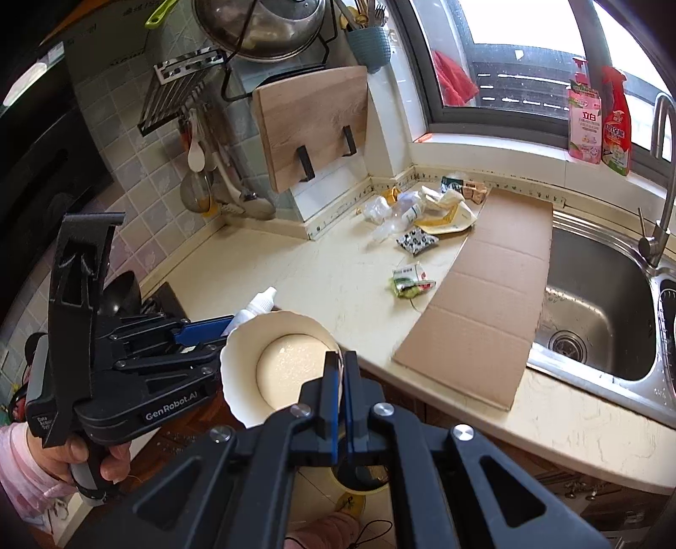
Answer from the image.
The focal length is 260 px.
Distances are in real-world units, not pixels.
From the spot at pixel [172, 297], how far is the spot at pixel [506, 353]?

~79.2 cm

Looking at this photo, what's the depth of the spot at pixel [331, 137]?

~50.3 cm

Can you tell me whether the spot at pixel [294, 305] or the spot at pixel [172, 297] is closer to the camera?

The spot at pixel [294, 305]

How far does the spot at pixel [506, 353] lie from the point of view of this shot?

~26.2 cm

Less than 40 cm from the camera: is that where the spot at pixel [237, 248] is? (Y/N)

N

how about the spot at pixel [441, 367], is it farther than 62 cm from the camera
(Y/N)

N

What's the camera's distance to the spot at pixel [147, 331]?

~14.9 cm

